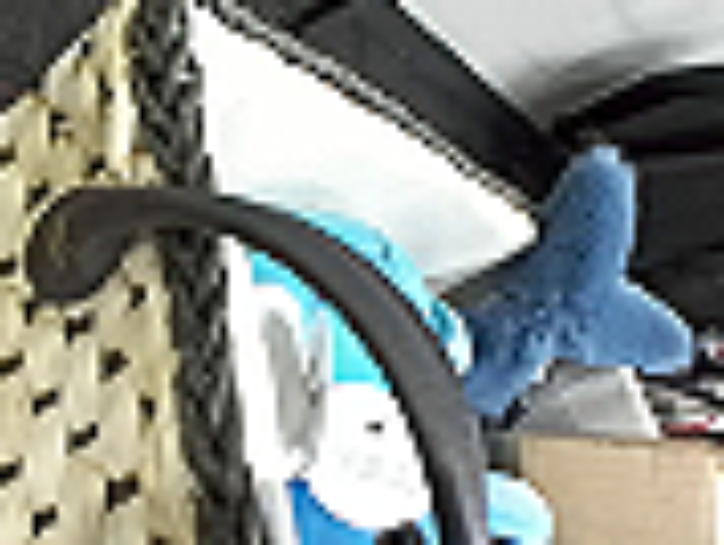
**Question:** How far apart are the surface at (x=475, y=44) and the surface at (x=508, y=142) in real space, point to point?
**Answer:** They're about 512 millimetres apart.

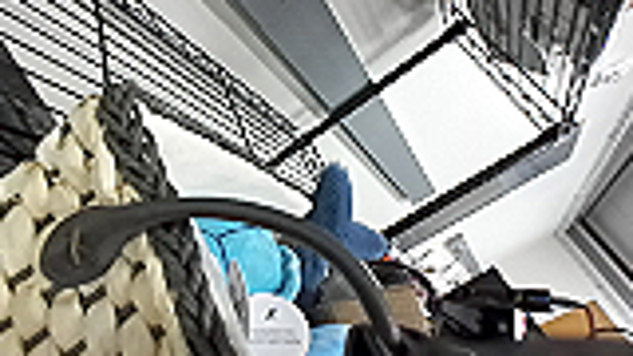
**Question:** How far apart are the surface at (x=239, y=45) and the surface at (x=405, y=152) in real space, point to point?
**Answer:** They're about 701 millimetres apart.

